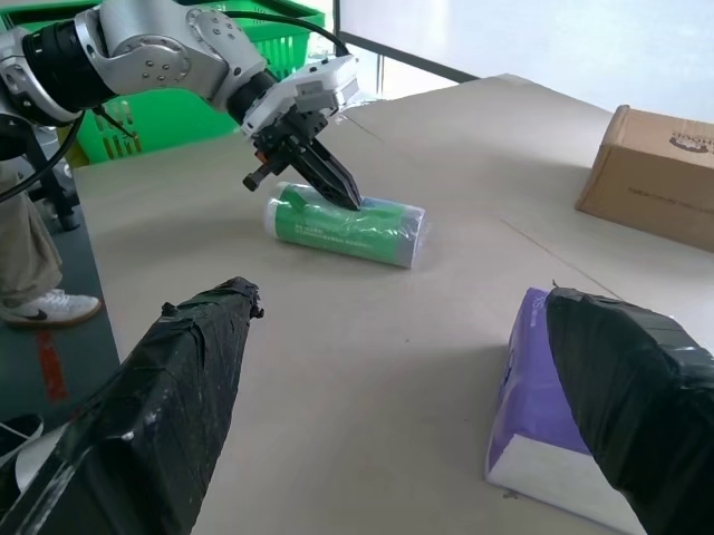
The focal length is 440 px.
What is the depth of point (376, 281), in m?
0.367
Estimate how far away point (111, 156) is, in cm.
57.7
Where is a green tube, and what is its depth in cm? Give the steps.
Pixel: (383, 233)
Endpoints: (267, 206), (421, 239)
Apparent span = sqrt((421 - 267)^2 + (239 - 206)^2) = 157 px
Real span: about 13.8 cm
Distance from the camera = focal length * real span / apparent span = 440 * 13.8 / 157 = 38.7 cm
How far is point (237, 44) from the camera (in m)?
0.332
